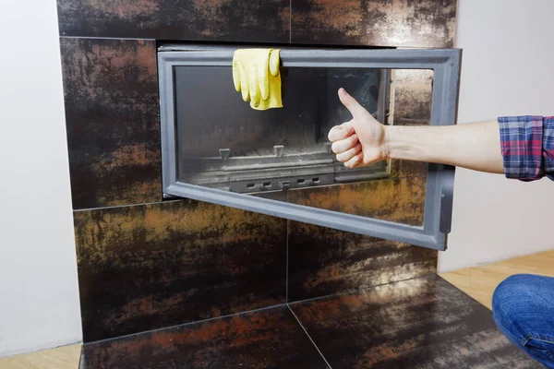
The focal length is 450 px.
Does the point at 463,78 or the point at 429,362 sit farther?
the point at 463,78

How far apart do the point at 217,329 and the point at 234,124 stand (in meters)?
0.69

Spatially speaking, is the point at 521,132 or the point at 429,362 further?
the point at 429,362

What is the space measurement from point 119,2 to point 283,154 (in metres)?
0.62

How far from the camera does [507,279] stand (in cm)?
99

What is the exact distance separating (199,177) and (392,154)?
591 mm

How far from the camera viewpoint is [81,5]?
124cm

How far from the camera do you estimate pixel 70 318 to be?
1423 mm

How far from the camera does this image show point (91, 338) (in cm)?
143

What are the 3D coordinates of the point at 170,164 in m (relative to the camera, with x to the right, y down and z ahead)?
(-0.31, -0.06, 1.31)

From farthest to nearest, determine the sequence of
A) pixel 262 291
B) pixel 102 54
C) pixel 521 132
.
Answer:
pixel 262 291
pixel 102 54
pixel 521 132

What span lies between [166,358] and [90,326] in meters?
0.28

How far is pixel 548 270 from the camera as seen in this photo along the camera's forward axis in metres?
1.92

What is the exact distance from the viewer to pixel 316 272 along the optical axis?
1672mm

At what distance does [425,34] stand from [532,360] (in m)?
1.11

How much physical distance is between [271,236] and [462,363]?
0.70m

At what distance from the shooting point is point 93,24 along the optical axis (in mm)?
1261

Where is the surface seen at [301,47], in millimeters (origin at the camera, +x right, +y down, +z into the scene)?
(80, -446, 1480)

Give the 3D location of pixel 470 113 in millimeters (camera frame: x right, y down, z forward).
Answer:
(760, -278, 1788)

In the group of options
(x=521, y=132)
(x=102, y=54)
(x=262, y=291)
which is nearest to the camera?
(x=521, y=132)

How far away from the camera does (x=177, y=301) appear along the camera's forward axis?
151 cm

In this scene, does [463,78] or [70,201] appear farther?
[463,78]

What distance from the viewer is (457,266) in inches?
75.9
